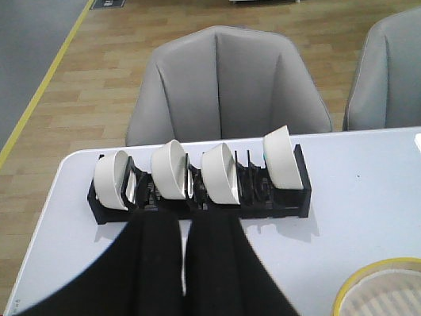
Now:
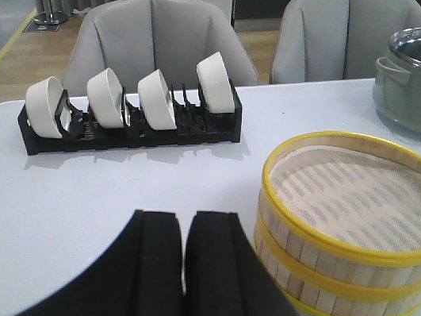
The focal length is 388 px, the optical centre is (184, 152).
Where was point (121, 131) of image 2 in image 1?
[184, 203]
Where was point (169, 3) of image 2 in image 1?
[234, 39]
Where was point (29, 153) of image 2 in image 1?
[99, 222]
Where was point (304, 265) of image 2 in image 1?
out of view
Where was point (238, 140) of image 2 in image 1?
[306, 215]
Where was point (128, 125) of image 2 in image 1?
[191, 195]
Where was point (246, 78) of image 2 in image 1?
[317, 123]
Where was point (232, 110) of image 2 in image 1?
[300, 188]
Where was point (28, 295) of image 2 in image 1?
out of view
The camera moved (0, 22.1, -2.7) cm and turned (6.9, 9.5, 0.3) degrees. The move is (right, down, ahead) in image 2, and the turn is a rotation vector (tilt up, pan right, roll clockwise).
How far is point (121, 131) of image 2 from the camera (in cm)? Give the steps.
Same point in image 1: (184, 203)
Lens distortion: small
With the camera's turn undone = (184, 203) rotated by (-6.9, -9.5, -0.3) degrees = (119, 253)
Disparity in y = 253 - 131 = 122 px
Pixels from centre = 253 - 152 = 101 px
Depth = (focal length · move down - pixels from centre · move ahead) / disparity = (388 · 22.1 - 101 · (-2.7)) / 122 = (8574.8 - (-272.7)) / 122 = 8847.5 / 122 = 72.5 cm
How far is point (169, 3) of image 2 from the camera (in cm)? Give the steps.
Same point in image 1: (234, 39)
Lens distortion: small
With the camera's turn undone = (234, 39) rotated by (-6.9, -9.5, -0.3) degrees = (168, 89)
Disparity in y = 89 - 3 = 86 px
Pixels from centre = 89 - 152 = -63 px
Depth = (focal length · move down - pixels from centre · move ahead) / disparity = (388 · 22.1 - (-63) · (-2.7)) / 86 = (8574.8 - 170.1) / 86 = 8404.7 / 86 = 97.7 cm
